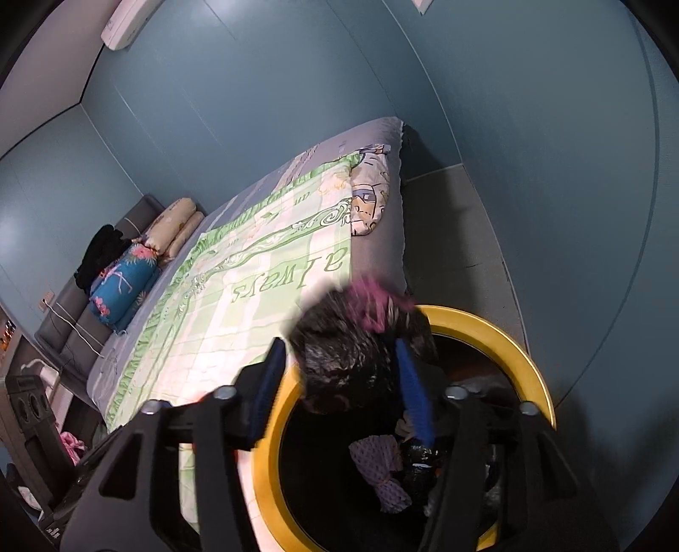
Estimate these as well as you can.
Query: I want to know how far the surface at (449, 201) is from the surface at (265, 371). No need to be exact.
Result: 137cm
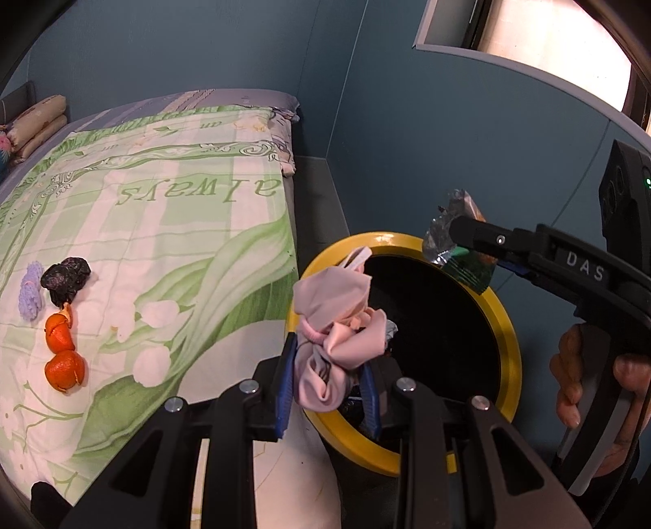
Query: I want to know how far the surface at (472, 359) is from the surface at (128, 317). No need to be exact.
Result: 45cm
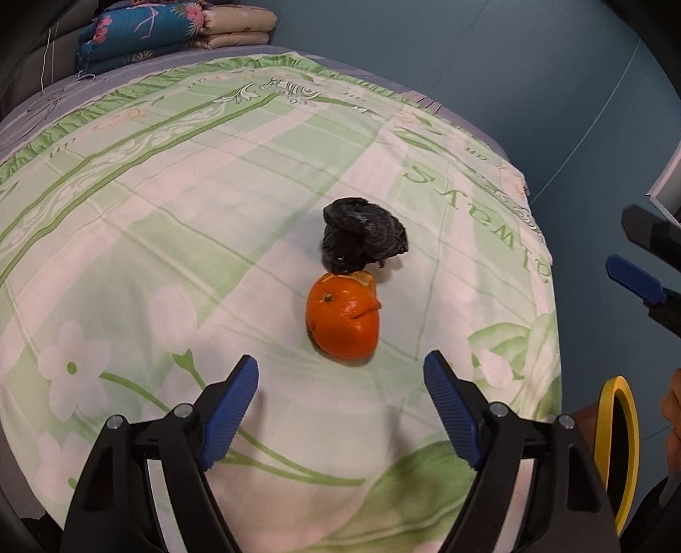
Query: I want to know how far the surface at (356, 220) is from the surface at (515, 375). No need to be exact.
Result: 22cm
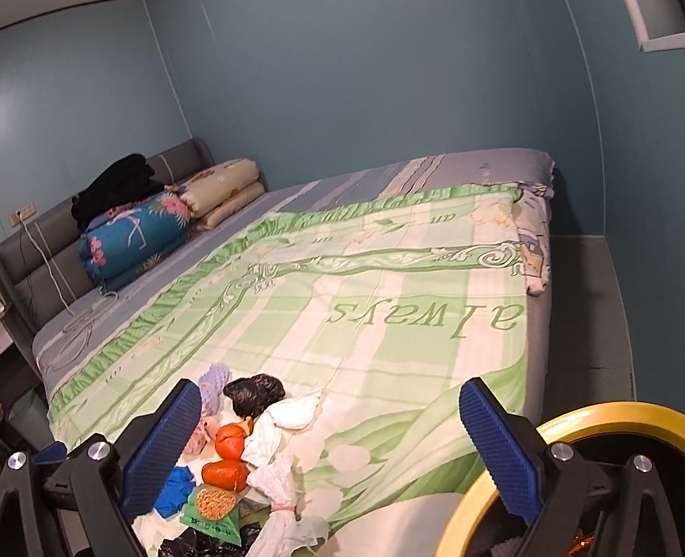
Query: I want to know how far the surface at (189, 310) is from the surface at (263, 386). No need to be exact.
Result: 55cm
